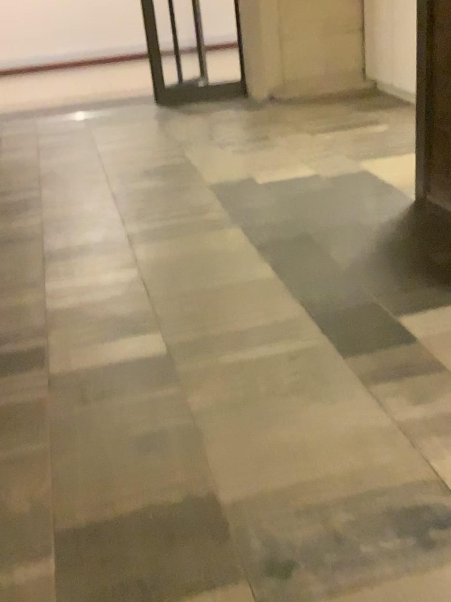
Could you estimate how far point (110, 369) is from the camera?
2900 mm

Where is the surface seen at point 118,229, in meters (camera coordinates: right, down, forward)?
(-0.59, -0.39, 4.27)

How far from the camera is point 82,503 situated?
2.18 m

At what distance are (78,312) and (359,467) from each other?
1642 mm

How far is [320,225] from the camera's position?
4.05 m

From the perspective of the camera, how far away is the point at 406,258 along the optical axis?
358 centimetres

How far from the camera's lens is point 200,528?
2036 millimetres

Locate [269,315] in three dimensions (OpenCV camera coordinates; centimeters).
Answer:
(18, 6, 315)

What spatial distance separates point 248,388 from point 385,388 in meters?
0.47

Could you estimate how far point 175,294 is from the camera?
3.44 metres

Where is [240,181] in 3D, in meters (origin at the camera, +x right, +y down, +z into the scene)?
(0.10, -0.74, 4.84)

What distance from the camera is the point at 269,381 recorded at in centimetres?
268

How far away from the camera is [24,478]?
231cm

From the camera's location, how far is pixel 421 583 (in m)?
1.79
